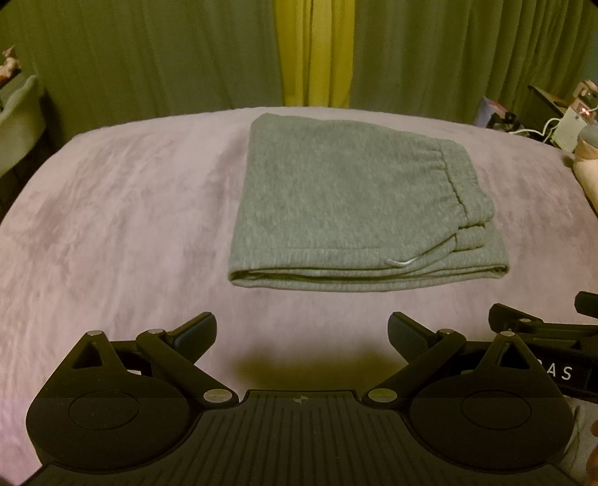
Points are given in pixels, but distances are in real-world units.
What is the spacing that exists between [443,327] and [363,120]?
42.4 centimetres

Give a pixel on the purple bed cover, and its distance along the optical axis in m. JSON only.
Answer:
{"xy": [124, 224], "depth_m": 0.352}

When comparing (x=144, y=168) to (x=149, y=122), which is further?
(x=149, y=122)

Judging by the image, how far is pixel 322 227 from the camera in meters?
0.30

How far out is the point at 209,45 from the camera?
89.7 centimetres

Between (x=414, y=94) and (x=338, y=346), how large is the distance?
1.33m

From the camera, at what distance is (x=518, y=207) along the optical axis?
0.40m

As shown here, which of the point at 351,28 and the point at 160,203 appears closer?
the point at 160,203

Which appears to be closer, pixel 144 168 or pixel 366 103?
pixel 144 168

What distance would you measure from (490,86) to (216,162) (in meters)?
1.47

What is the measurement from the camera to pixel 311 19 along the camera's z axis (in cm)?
84.9

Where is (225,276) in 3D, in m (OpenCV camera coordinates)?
(-0.088, 0.034, 0.312)

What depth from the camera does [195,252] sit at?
328 millimetres

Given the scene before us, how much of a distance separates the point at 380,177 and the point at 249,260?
0.21 meters

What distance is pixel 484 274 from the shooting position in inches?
12.41

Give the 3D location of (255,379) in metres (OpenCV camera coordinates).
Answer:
(-0.046, 0.132, 0.254)

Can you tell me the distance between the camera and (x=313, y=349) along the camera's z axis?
0.901 ft

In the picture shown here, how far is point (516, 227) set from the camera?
0.37 meters

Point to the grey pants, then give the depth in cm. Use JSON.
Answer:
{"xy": [355, 202], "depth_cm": 32.6}
